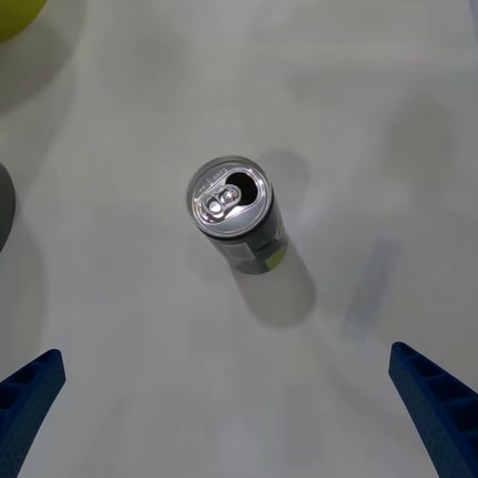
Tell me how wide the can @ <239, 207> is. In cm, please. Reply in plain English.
Approximately 4.8 cm.
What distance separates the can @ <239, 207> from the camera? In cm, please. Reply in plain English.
Roughly 25.8 cm from the viewpoint.
